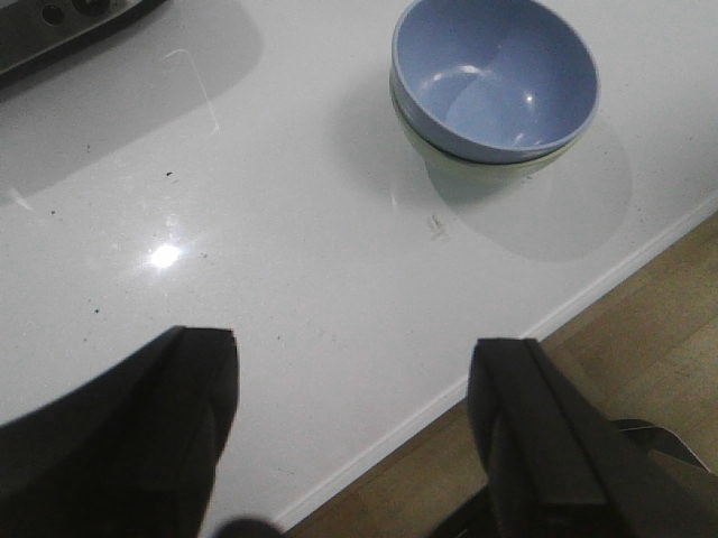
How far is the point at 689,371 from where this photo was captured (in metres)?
1.078

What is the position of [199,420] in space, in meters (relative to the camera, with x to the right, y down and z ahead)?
(-0.025, 0.028, 0.088)

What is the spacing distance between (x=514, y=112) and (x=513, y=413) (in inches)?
13.45

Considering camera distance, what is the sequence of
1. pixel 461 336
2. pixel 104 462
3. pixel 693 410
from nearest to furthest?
pixel 104 462 → pixel 461 336 → pixel 693 410

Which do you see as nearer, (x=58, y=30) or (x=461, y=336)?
(x=461, y=336)

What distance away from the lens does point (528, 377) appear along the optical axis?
9.7cm

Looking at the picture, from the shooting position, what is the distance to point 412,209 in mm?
386

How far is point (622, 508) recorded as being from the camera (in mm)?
70

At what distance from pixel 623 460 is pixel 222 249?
1.087 ft

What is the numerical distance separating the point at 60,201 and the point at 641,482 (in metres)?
0.423

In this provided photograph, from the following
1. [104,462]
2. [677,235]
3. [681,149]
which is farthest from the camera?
[681,149]

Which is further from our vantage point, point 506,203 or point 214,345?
point 506,203

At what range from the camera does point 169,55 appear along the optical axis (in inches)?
18.02

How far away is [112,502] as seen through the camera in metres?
0.076

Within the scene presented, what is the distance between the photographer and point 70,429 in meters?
0.076

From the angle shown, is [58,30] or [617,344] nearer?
[58,30]

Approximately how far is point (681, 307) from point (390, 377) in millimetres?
1017

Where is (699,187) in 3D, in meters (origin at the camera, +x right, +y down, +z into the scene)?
(0.234, -0.039, 0.382)

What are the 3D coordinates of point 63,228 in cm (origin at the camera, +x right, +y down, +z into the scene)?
(-21.1, -1.2, 39.5)

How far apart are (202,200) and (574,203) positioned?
0.263 m

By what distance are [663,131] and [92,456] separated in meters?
0.430

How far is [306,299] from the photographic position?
363 mm

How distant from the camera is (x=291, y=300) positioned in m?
0.363
